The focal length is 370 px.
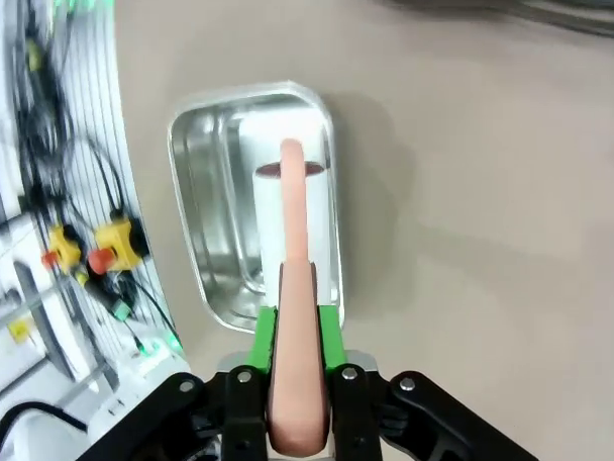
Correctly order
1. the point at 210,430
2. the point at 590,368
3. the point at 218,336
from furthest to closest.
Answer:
1. the point at 218,336
2. the point at 590,368
3. the point at 210,430

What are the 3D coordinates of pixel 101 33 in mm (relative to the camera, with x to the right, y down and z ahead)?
(-350, -339, 495)

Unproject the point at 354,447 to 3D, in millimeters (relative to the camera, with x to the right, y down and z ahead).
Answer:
(12, 53, 78)

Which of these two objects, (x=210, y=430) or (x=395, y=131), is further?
(x=395, y=131)

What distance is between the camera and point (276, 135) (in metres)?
0.284

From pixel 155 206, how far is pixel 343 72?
24.1cm

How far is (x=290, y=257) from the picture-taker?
164 mm

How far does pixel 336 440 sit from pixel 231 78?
0.277 meters

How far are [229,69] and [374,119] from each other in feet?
0.417

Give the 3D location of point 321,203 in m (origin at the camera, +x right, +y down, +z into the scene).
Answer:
(0.008, -0.015, 0.204)

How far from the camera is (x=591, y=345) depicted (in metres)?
0.235

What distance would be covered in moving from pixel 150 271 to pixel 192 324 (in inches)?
10.88

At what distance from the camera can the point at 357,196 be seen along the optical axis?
0.276 metres

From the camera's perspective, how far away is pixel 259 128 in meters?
0.287

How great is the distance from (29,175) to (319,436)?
91.4 centimetres

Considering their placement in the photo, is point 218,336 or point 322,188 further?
point 218,336

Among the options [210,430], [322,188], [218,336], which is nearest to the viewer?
[210,430]

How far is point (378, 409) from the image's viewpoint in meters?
0.098

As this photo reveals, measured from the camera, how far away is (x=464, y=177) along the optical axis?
239mm

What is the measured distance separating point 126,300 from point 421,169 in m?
0.640

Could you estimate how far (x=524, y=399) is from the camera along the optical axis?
0.910 feet

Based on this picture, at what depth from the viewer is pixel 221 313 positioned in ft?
1.005
